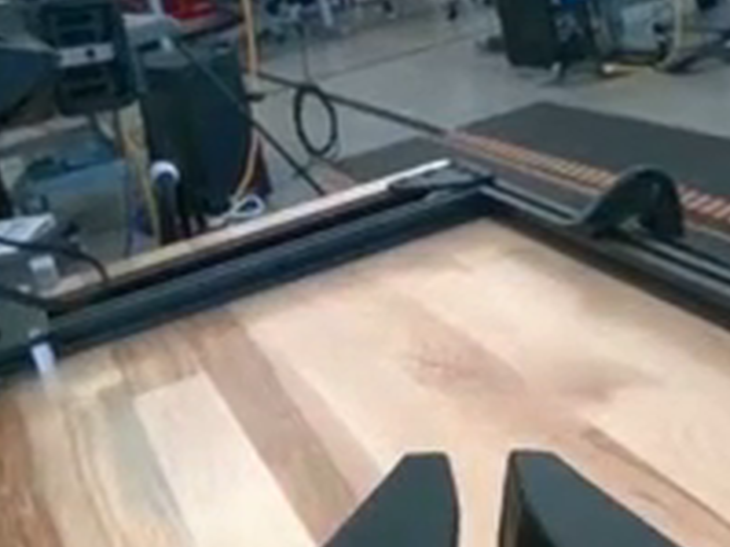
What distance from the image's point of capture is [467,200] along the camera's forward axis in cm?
83.5

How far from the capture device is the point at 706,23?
5330 millimetres

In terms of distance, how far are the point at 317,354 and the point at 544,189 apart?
228 mm

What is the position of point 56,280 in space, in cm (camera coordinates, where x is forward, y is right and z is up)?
(89.5, -23.1, -0.6)

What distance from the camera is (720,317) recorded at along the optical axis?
582mm

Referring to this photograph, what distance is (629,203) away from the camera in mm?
701

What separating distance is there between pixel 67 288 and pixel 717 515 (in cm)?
56.5

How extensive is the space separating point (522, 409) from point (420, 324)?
140 millimetres

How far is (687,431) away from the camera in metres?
0.490

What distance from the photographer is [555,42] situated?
5.357 m

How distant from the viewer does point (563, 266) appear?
0.705 meters

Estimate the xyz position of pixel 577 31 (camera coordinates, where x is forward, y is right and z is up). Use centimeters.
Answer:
(531.8, 94.3, 106.8)

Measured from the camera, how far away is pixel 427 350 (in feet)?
2.092

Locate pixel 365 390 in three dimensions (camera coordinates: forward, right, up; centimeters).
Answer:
(60.3, 0.0, -6.0)

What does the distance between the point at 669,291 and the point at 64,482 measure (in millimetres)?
323

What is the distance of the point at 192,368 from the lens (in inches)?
27.05
